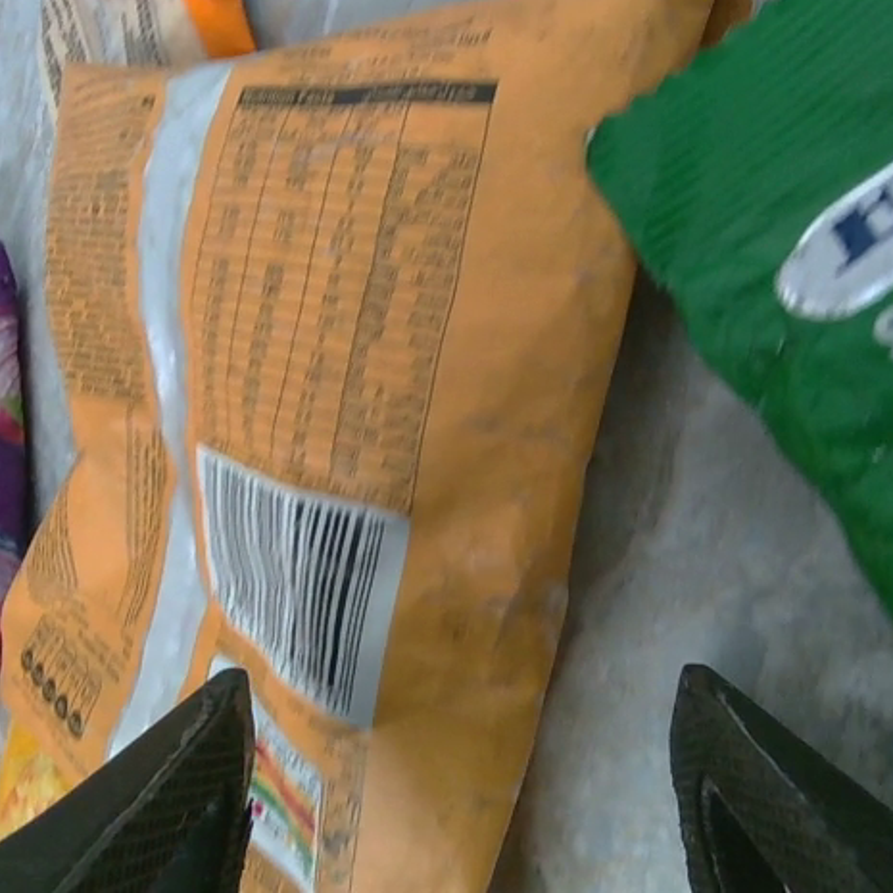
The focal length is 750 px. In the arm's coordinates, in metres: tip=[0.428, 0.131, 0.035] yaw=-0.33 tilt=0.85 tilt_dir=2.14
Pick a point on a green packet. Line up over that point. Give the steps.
Green packet: pixel (865, 260)
Going straight down, the gripper lands at: (473, 704)
Offset right in the picture ≈ 0.045 m
Offset up in the picture ≈ 0.049 m
Picture right, in the arm's axes = (cos(yaw), sin(yaw)) = (cos(-0.33), sin(-0.33)) = (0.946, -0.324)
Picture up, in the arm's axes = (-sin(yaw), cos(yaw)) = (0.324, 0.946)
Move = offset right · picture right + offset up · picture up = 0.045 · (0.946, -0.324) + 0.049 · (0.324, 0.946) = (0.058, 0.032) m
New position = tip + move = (0.428, 0.131) + (0.058, 0.032) = (0.486, 0.163) m
Length of the move = √(0.058² + 0.032²) = 0.066 m
Lined up before moving (within 0.02 m)? 0.066 ≥ 0.02, so no
